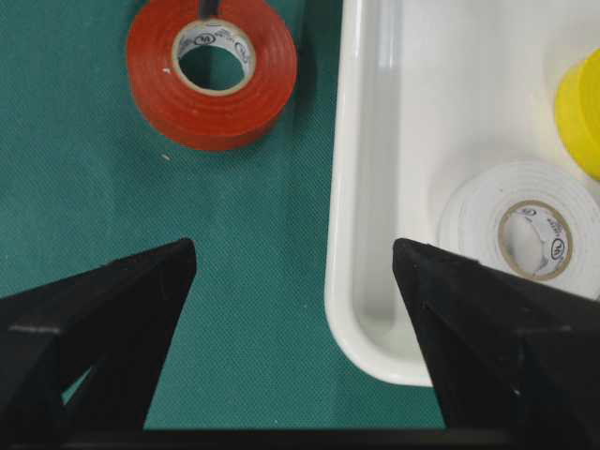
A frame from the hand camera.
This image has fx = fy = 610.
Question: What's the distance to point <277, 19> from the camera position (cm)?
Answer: The depth is 27.3 cm.

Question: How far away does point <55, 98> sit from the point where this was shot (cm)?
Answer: 26.9 cm or so.

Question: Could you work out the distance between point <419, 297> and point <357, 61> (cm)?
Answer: Just about 14.0 cm.

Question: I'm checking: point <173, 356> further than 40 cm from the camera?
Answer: No

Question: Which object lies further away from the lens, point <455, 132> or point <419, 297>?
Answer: Point <455, 132> is deeper.

